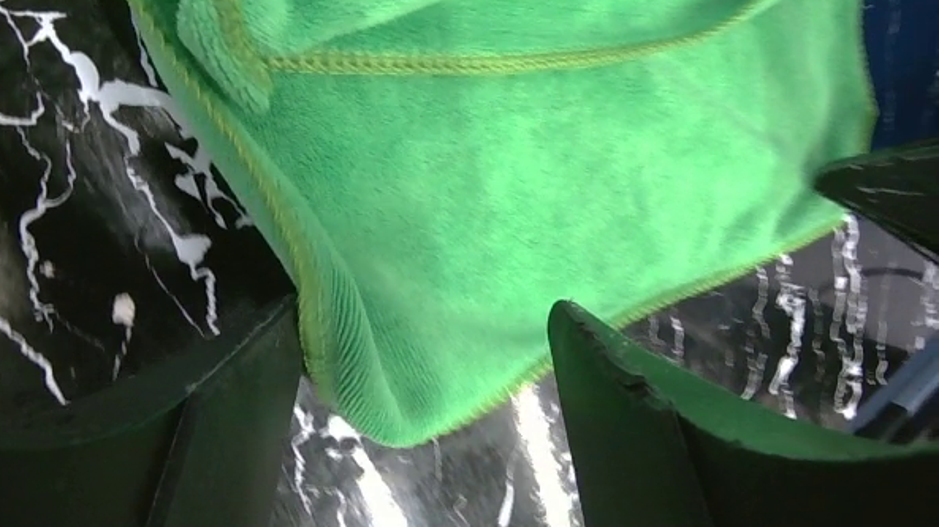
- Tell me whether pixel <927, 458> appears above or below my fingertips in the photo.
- Below.
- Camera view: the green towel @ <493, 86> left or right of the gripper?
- Right.
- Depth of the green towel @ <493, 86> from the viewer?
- 18.1 centimeters.
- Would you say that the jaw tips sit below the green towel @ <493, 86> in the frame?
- Yes.
